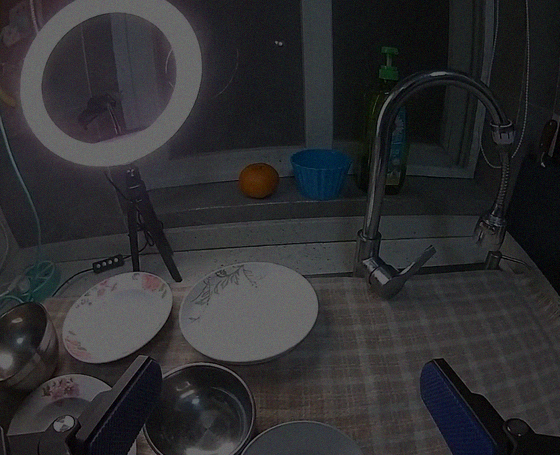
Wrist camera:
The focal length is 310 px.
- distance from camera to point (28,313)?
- 13.2 in
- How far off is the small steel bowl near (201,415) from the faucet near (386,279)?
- 11.4 in
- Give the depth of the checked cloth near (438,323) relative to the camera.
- 14.7 in
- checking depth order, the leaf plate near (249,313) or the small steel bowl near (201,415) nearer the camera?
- the small steel bowl
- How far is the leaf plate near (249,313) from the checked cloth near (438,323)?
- 10.5 in
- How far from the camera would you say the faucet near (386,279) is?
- 15.6 in
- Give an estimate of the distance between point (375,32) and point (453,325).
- 22.3 in
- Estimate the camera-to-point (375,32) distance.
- 20.5 in
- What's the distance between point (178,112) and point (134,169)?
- 4.8 in
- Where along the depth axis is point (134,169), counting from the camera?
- 17.3 in
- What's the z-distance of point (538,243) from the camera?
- 18.3 in
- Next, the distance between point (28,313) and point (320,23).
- 27.7 in
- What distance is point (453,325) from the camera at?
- 14.4 in
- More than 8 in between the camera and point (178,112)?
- yes
